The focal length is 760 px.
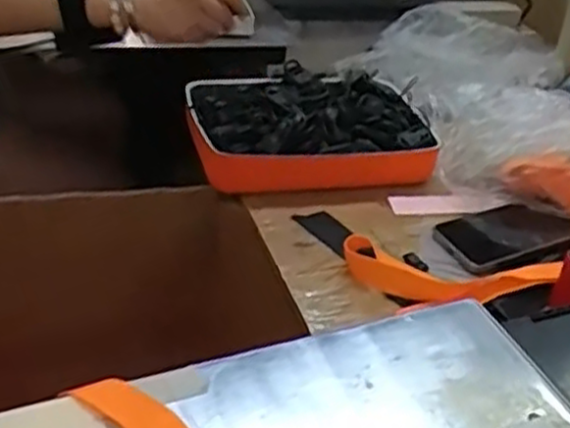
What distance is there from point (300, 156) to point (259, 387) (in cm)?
36.3

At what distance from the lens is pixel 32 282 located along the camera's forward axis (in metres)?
0.765

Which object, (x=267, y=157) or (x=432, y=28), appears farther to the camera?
(x=432, y=28)

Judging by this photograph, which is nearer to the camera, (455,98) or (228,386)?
(228,386)

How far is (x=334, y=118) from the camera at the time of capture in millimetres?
838

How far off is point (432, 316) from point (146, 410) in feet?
0.677

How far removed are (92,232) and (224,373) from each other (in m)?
0.352

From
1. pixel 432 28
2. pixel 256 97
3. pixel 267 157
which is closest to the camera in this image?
pixel 267 157

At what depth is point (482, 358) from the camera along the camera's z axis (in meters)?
0.504

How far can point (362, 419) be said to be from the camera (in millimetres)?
451

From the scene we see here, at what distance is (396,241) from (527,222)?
179mm

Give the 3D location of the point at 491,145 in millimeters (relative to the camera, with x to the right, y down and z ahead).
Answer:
(227, -75, 816)

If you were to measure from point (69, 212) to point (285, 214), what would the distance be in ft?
0.673

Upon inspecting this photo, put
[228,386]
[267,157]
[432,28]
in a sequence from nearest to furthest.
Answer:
[228,386] → [267,157] → [432,28]

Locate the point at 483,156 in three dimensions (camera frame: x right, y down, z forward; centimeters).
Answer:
(21.6, -6.2, 81.1)

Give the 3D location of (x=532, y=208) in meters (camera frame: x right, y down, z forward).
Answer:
(0.267, -0.005, 0.799)

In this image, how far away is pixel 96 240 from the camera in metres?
0.782

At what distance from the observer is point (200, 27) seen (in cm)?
81.6

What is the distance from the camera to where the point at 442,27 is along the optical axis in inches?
41.91

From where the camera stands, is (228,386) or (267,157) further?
(267,157)

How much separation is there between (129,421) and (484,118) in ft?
1.893

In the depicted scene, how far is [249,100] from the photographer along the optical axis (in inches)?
34.15

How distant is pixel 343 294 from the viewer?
685 mm
